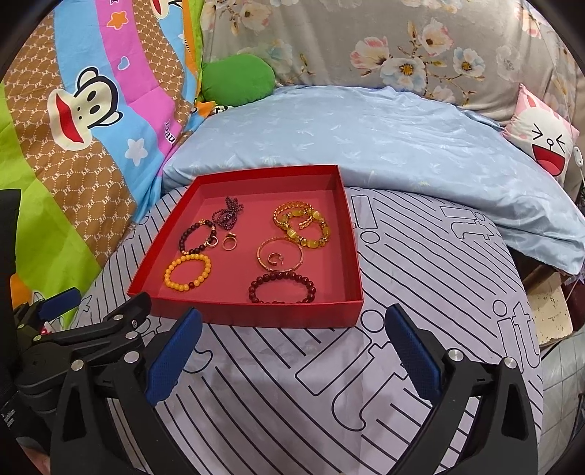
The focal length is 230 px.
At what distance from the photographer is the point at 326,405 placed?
156mm

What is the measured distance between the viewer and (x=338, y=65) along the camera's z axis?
770 mm

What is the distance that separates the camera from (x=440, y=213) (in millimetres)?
305

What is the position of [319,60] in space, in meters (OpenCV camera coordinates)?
(0.116, -0.841, 0.764)

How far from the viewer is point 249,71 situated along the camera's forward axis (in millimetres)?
760

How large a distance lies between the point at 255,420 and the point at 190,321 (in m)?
0.129

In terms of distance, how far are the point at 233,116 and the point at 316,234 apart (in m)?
0.600

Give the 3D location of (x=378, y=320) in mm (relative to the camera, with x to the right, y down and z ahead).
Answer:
(84, 74, 205)

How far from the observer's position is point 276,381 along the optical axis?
0.175 meters

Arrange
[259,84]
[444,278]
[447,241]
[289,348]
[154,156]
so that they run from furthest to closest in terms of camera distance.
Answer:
[259,84]
[154,156]
[447,241]
[444,278]
[289,348]

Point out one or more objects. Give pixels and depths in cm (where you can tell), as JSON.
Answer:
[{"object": "orange bead bracelet", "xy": [187, 272]}, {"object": "red shallow box", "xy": [256, 314], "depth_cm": 19.0}, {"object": "dark red bead bracelet", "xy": [282, 288]}]

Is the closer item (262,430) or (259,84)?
(262,430)

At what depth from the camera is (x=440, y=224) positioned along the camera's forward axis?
288 mm

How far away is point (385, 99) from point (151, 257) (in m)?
0.961

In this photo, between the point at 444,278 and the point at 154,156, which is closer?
the point at 444,278

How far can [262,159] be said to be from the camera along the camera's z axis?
387 millimetres

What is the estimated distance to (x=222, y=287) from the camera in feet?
0.821

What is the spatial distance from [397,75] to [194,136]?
908 millimetres
